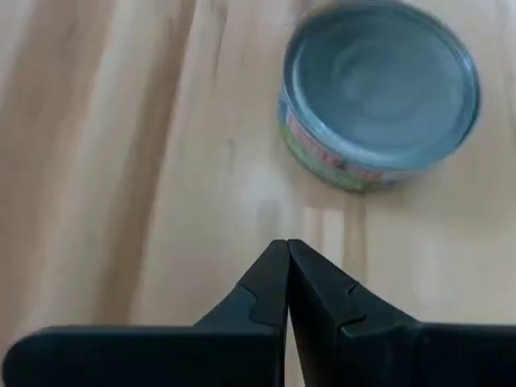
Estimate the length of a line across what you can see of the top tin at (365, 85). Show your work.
Actual span ≈ 8.3 cm
Edge pixels: (284, 85), (478, 85)
Span in the image = 478 - 284 = 194 px
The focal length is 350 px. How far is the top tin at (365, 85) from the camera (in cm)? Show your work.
Depth = focal length · actual span / span in the image = 350 · 8.3 / 194 = 15.0 cm
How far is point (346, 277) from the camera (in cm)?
7.8
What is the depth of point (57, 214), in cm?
15.8
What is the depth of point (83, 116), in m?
0.173
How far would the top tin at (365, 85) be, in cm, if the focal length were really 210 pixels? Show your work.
Depth = focal length · actual span / span in the image = 210 · 8.3 / 194 = 9.0 cm
